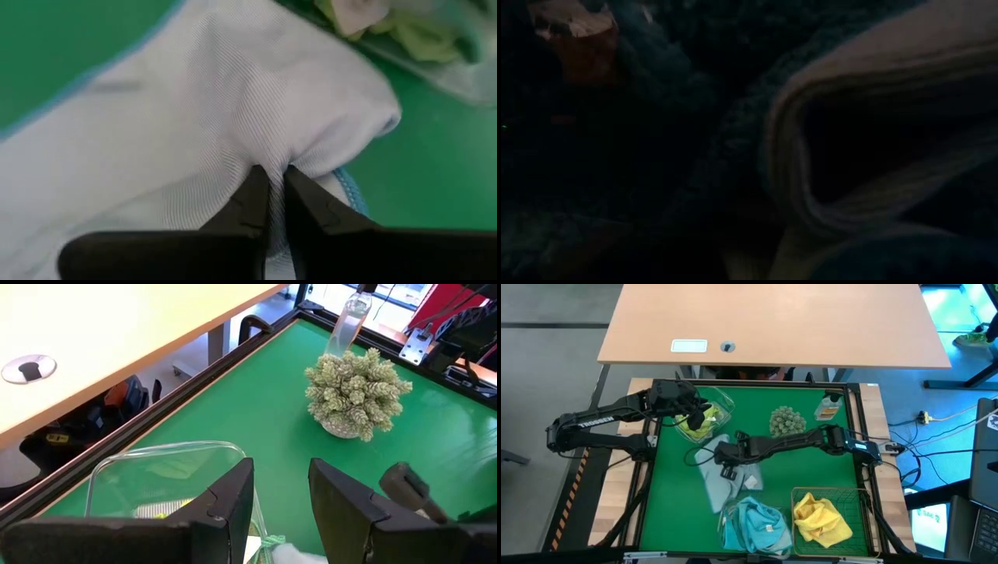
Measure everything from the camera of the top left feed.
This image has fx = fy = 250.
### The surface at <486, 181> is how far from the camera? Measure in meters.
It's about 0.197 m away.

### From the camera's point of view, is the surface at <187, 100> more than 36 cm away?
No

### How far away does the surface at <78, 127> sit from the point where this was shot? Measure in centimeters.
It's roughly 16.3 cm from the lens.

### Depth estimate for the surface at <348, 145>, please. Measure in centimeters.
Depth: 12.6 cm.

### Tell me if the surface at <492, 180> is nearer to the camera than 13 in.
Yes

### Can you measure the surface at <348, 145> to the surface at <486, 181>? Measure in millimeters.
Roughly 158 mm.

